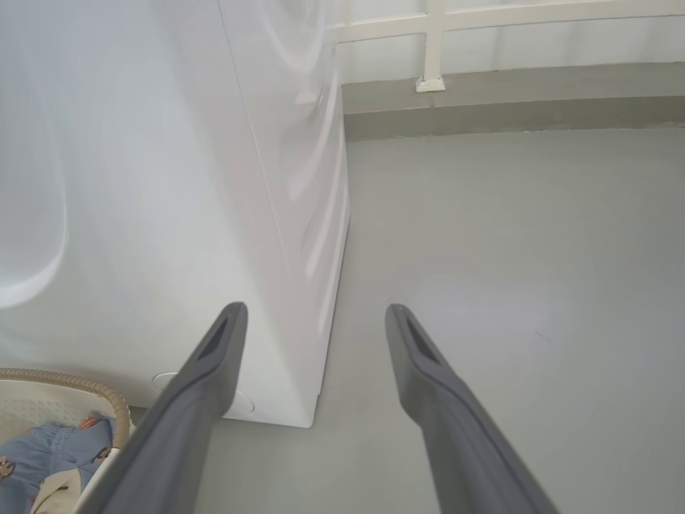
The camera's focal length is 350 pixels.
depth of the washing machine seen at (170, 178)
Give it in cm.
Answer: 17.3 cm.
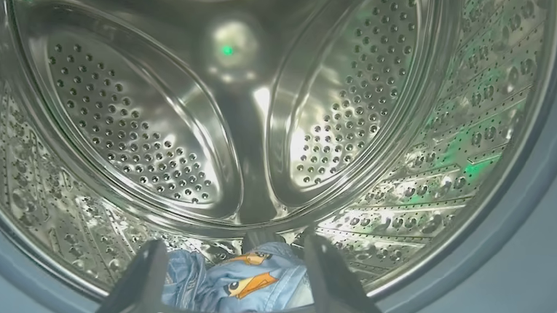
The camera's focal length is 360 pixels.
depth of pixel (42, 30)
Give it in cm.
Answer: 37.9 cm.
